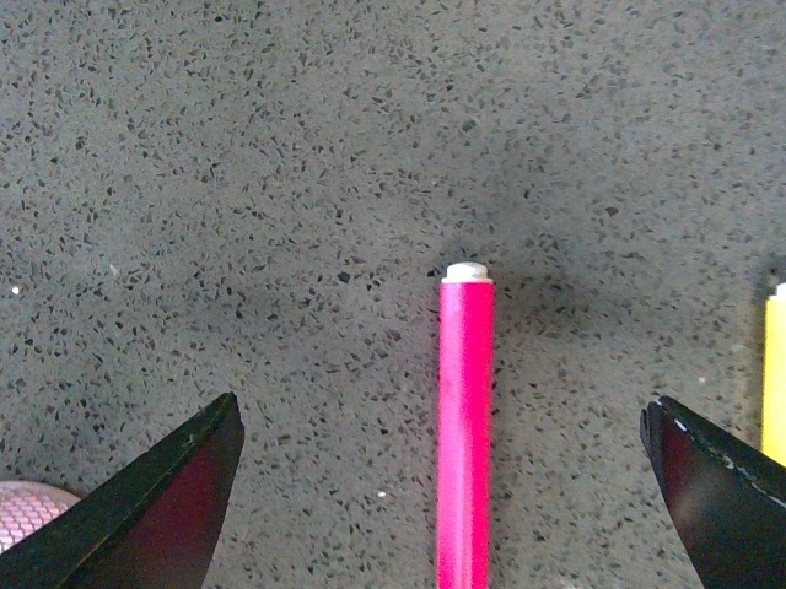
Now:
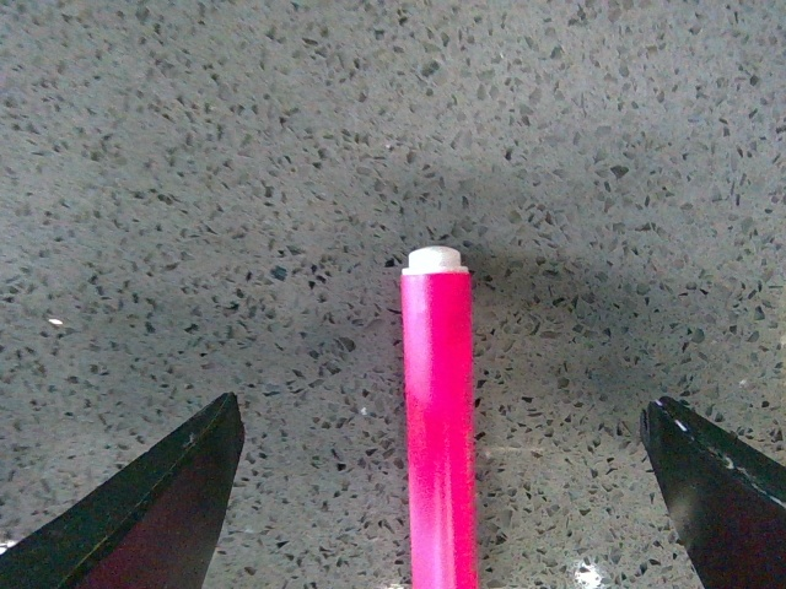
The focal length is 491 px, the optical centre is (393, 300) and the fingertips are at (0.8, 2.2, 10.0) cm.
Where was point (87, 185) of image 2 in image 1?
[197, 201]
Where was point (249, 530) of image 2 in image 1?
[309, 479]
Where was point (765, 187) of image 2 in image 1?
[723, 228]
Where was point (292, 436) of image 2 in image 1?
[347, 405]
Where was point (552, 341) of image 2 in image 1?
[554, 341]
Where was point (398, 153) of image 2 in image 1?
[441, 189]
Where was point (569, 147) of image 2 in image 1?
[573, 191]
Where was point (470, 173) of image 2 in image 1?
[496, 207]
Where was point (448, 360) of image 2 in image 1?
[475, 350]
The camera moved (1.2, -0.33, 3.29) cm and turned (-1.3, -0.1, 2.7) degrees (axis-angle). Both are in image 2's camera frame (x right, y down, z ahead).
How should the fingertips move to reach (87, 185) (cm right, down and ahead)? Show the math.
Same point in image 1: (197, 201)
Lens distortion: small
Corrected for the turn = (197, 201) rotated by (1.3, 0.1, -2.7) degrees = (192, 199)
Parallax in x = 192 - 87 = 105 px
Pixels from centre = 192 - 393 = -201 px
Depth = (focal length * move right - pixels from centre * move ahead) / parallax = (491 * 1.2 - (-201) * 3.29) / 105 = (589.2 - (-661.29)) / 105 = 1250.49 / 105 = 11.9 cm
Right of the camera = (x - centre x) * depth / focal length = (87 - 393) * 11.9 / 491 = -7.4 cm
Down from the camera = (y - centre y) * depth / focal length = (185 - 300) * 11.9 / 491 = -2.8 cm
From the fingertips = (right, down, depth) - fingertips = (-7.4, -2.8, 11.9) - (0.8, 2.2, 10.0) = (-8.2, -5.0, 1.9) cm
Between the fingers? no
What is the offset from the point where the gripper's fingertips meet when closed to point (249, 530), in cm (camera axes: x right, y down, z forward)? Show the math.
Same point in image 1: (309, 479)
Lens distortion: small
Corrected for the turn = (309, 479) rotated by (1.3, 0.1, -2.7) degrees = (319, 470)
Parallax in x = 319 - 249 = 70 px
Pixels from centre = 319 - 393 = -74 px
Depth = (focal length * move right - pixels from centre * move ahead) / parallax = (491 * 1.2 - (-74) * 3.29) / 70 = (589.2 - (-243.46)) / 70 = 832.66 / 70 = 11.9 cm
Right of the camera = (x - centre x) * depth / focal length = (249 - 393) * 11.9 / 491 = -3.5 cm
Down from the camera = (y - centre y) * depth / focal length = (530 - 300) * 11.9 / 491 = 5.6 cm
From the fingertips = (right, down, depth) - fingertips = (-3.5, 5.6, 11.9) - (0.8, 2.2, 10.0) = (-4.3, 3.4, 1.9) cm
Between the fingers? no
